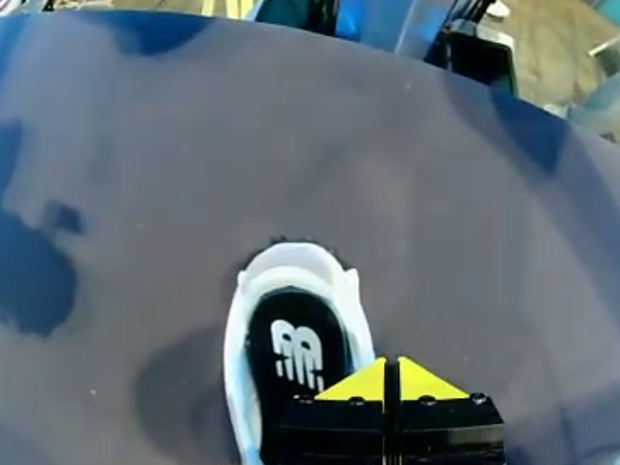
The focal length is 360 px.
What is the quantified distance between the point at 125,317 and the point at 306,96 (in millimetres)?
259

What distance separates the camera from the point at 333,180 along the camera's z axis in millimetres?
309

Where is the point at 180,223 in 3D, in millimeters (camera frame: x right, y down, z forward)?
(-114, -7, 301)

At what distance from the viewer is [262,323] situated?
8.05 inches

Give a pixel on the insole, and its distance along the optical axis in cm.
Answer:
(298, 351), 21.1 cm

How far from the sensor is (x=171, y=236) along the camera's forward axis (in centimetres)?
29.8

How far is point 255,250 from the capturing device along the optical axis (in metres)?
0.30

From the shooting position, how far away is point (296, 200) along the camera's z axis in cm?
30.5

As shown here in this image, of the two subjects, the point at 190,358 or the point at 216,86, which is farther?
the point at 216,86

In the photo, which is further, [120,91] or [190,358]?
[120,91]

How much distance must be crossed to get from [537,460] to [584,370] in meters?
0.11

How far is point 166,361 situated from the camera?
0.28 m

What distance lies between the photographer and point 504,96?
1.088ft

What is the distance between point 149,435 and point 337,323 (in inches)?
8.45

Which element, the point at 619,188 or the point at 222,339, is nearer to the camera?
the point at 222,339

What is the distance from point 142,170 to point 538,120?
1.356 feet

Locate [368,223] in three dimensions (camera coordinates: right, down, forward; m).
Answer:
(0.049, -0.008, 0.301)

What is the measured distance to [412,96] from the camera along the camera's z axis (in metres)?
0.33
